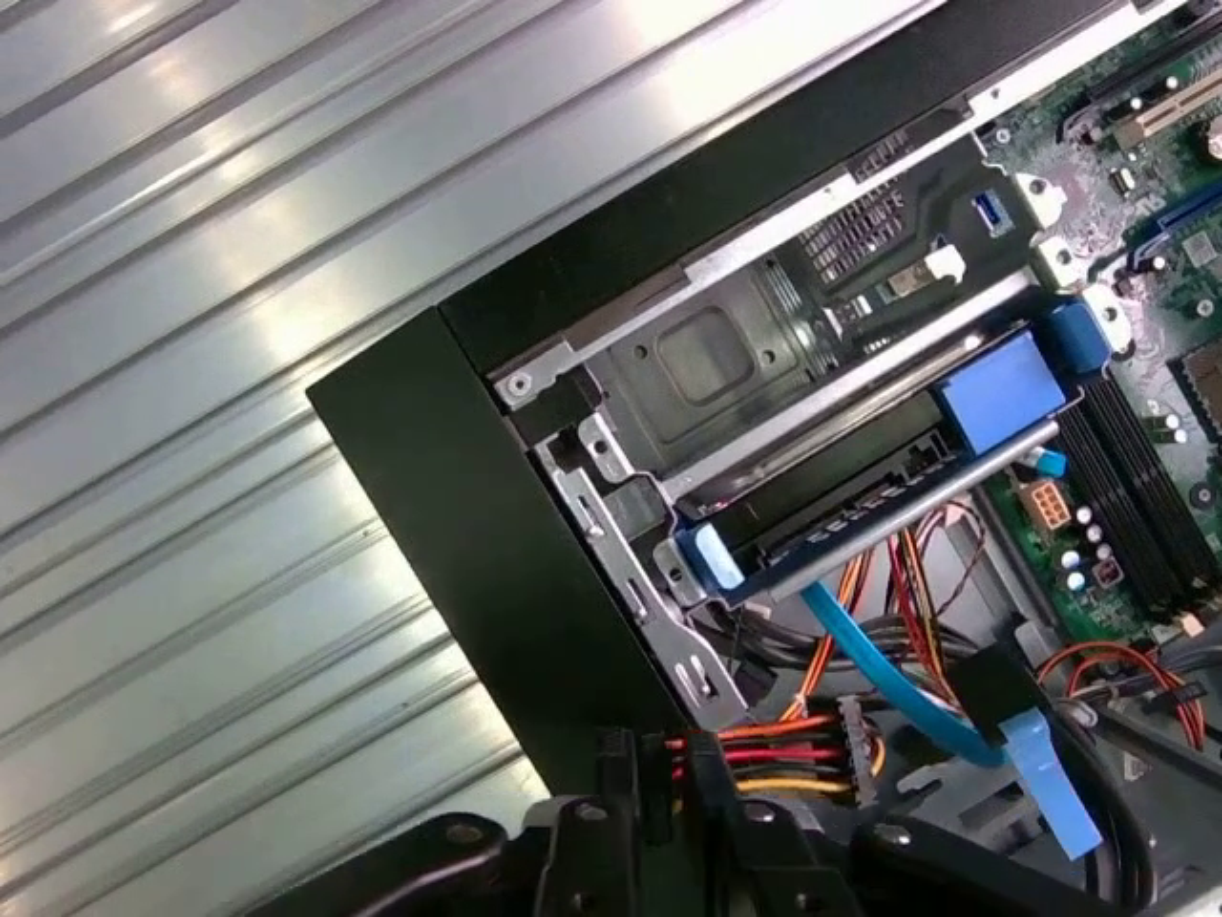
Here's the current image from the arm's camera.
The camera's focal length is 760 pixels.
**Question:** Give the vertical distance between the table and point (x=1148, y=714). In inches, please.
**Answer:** 1.9

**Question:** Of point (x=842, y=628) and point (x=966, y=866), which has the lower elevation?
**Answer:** point (x=842, y=628)

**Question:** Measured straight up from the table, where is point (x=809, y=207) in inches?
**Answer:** 6.6

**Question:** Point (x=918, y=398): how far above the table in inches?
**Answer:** 6.0

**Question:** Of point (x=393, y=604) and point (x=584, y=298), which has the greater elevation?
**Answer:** point (x=584, y=298)

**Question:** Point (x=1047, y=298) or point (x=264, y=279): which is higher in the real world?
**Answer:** point (x=1047, y=298)

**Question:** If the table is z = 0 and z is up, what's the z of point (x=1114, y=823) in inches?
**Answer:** 4.1

